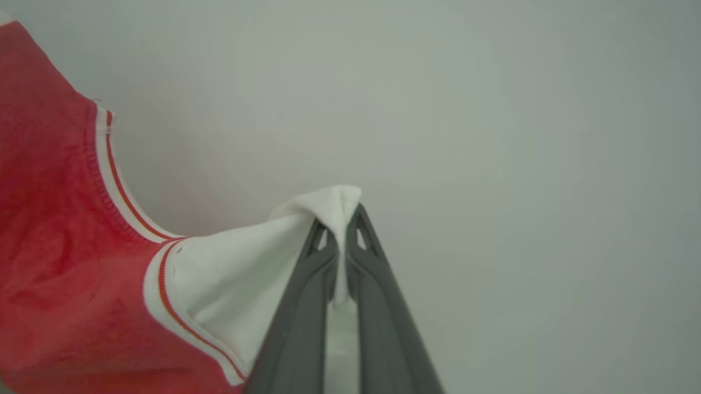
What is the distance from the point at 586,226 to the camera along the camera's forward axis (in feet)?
0.967

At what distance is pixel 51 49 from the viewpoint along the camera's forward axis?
30.0cm

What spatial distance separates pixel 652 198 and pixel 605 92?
0.367ft

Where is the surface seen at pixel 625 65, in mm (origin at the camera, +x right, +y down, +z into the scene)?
(224, -107, 242)

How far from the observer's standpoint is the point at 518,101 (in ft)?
0.847

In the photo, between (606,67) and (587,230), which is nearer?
(606,67)

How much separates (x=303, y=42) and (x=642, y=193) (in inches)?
13.15

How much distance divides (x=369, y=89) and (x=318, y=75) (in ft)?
0.158

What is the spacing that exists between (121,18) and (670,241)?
57.8 cm

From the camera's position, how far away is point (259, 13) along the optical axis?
10.13 inches

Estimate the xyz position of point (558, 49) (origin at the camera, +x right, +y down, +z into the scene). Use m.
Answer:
(0.166, -0.118, 0.240)

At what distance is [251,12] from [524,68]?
23.7cm

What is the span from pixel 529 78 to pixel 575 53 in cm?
3.8

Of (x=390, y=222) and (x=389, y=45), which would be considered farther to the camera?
(x=390, y=222)

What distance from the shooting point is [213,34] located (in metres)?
0.271

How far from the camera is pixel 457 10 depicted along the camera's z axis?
0.237 m

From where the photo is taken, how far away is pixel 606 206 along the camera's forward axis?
0.283 meters

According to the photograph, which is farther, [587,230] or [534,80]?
[587,230]

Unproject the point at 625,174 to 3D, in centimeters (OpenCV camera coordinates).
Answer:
(24.4, -2.0, 26.9)

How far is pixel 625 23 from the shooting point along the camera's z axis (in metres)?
0.237

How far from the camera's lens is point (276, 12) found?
0.837ft
